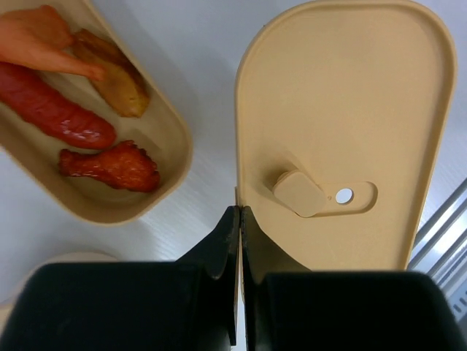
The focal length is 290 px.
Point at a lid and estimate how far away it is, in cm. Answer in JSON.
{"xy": [346, 82], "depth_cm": 12.7}
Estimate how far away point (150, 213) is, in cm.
24.4
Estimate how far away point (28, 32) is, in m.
0.167
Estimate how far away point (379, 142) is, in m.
0.141
